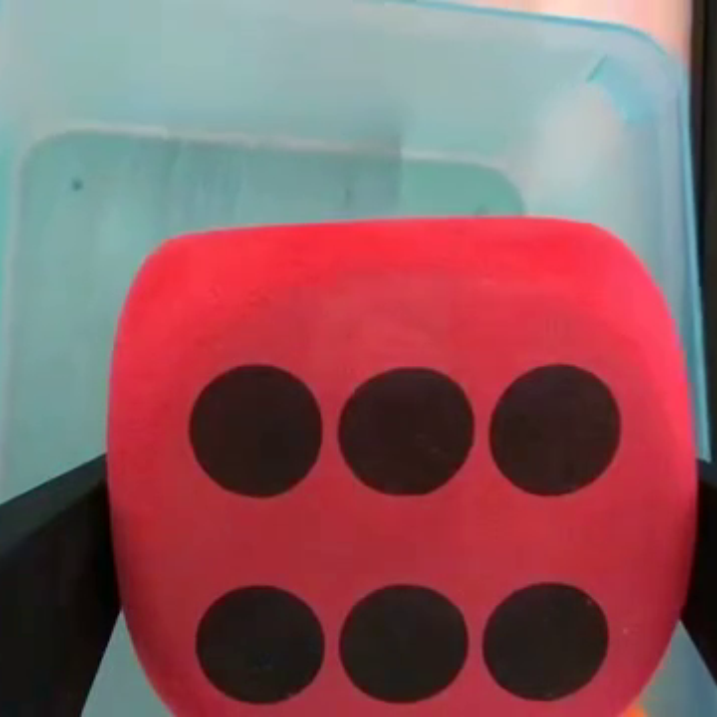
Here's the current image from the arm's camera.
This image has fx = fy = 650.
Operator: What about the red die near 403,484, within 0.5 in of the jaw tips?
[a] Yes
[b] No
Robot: b
